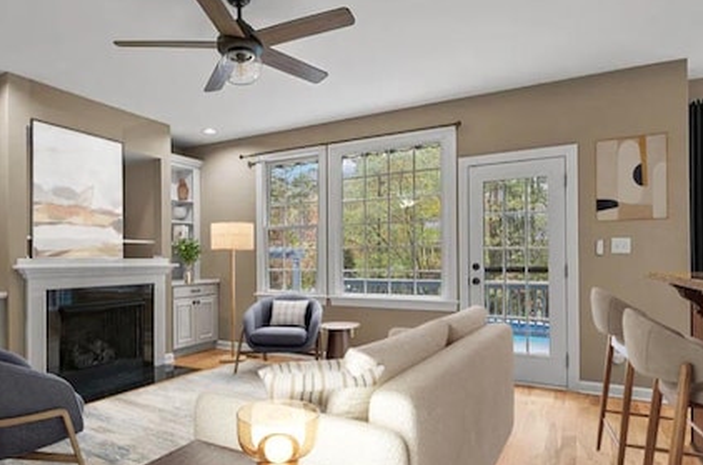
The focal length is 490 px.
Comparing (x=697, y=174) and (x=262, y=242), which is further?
(x=262, y=242)

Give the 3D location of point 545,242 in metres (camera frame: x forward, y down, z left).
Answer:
(4.51, 0.10, -1.65)

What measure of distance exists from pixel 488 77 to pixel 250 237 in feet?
9.24

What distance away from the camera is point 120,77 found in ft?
13.0

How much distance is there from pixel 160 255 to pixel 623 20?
4.48m

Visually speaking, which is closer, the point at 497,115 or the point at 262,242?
the point at 497,115

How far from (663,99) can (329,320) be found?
3.54 m

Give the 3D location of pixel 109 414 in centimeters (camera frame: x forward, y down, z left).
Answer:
(331, 132, 177)

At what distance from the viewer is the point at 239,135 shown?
19.7 ft

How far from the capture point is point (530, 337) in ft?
14.9

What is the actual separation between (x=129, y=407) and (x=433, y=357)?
261cm

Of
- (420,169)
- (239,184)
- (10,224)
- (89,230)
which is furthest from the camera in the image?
(239,184)

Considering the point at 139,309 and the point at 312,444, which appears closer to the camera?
the point at 312,444

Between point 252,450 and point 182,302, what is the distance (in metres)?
4.57

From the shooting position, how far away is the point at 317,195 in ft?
18.5

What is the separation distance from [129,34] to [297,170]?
2.77 m

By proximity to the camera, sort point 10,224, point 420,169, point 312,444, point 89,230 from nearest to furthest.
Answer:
point 312,444 < point 10,224 < point 89,230 < point 420,169

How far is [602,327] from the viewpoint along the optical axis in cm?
265

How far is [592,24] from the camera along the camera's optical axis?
350 centimetres

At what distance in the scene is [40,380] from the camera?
2.04 m

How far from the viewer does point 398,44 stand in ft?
12.0

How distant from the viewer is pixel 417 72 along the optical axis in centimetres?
422

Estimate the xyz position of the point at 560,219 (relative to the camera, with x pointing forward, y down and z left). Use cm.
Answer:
(446, -10, -175)
